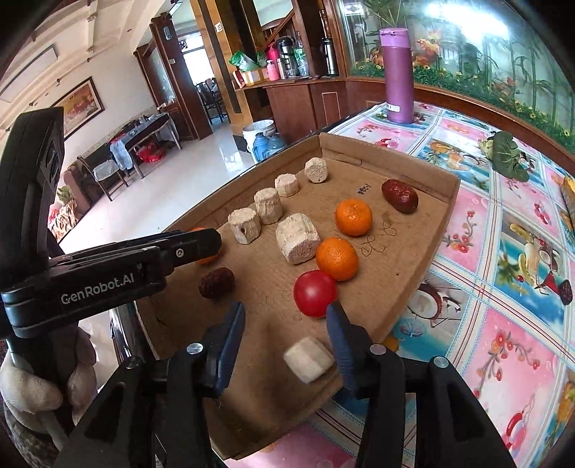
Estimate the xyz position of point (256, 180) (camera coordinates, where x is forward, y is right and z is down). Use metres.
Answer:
(0.254, -0.033, -0.081)

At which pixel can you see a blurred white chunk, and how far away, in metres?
(309,358), 0.111 metres

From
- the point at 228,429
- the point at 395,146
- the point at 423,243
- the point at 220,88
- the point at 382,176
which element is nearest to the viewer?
the point at 228,429

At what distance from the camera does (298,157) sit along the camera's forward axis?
280 millimetres

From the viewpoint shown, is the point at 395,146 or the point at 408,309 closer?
the point at 408,309

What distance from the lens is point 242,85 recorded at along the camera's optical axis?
1.503 m

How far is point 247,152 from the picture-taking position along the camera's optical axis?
2222 millimetres

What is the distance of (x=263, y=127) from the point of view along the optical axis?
1.696 m

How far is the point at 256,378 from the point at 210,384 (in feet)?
0.259

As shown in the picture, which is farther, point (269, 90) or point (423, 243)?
point (269, 90)

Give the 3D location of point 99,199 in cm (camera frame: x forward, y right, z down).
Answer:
(300.2, -349.2, -91.6)

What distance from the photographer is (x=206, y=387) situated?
0.062m

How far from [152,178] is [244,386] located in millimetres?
3226

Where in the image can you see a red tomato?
[314,292]

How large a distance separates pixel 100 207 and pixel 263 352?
4.029m

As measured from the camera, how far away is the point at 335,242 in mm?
152

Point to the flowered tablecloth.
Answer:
[503,252]

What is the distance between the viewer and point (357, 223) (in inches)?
6.82

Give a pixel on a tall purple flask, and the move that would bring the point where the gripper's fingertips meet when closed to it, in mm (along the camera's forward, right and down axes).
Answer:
[397,75], offset (160, 220, -375)

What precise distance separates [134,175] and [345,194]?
4.018 metres

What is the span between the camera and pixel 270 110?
6.097ft
